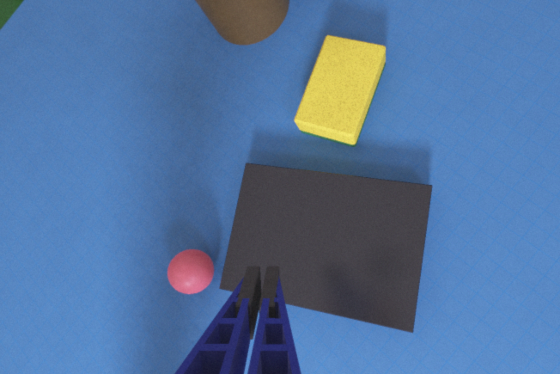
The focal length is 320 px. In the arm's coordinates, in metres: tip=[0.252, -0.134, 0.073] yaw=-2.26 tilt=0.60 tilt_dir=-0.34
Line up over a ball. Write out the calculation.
Ball: pixel (191, 271)
Going straight down, the gripper lands at: (311, 273)
Gap right in the picture ~ -0.101 m
Gap up in the picture ~ 0.001 m
Picture right, in the arm's axes = (cos(yaw), sin(yaw)) = (cos(-2.26), sin(-2.26)) = (-0.636, -0.772)
Picture up, in the arm's axes = (-sin(yaw), cos(yaw)) = (0.772, -0.636)
Move = gap right * picture right + gap up * picture up = -0.101 * (-0.636, -0.772) + 0.001 * (0.772, -0.636) = (0.065, 0.077) m
Target = tip + move = (0.252, -0.134) + (0.065, 0.077) = (0.317, -0.057) m
Distance to move = sqrt(0.065**2 + 0.077**2) = 0.101 m
Lined up already (within 0.02 m)? 0.101 >= 0.02, so no
